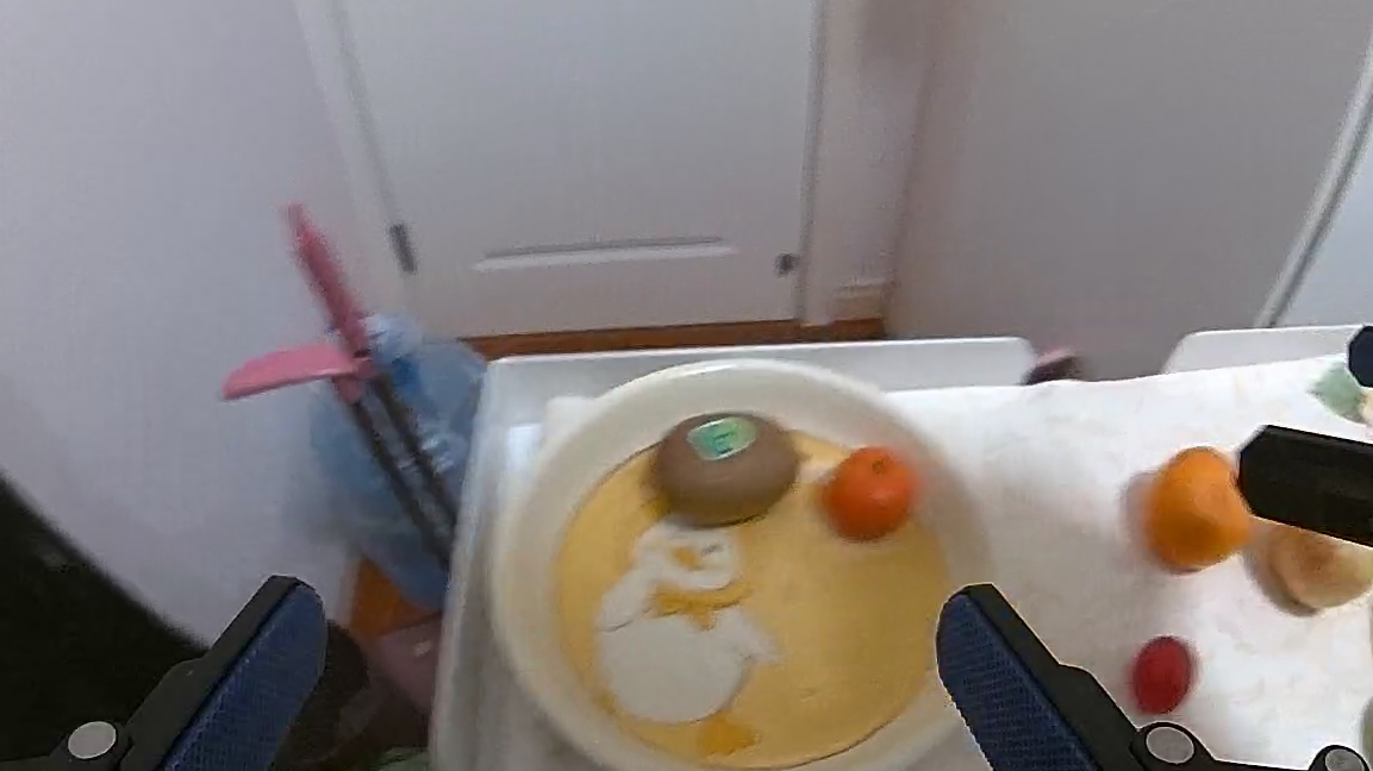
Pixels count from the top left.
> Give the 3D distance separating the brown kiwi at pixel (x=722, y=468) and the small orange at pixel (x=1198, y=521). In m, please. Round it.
Approx. 0.22 m.
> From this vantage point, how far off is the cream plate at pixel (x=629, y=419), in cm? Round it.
Approx. 33 cm.
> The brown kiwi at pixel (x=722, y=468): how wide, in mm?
Approx. 59 mm.
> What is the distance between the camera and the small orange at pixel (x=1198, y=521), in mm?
Approx. 251 mm.
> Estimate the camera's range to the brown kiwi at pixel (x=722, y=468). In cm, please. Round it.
Approx. 29 cm.
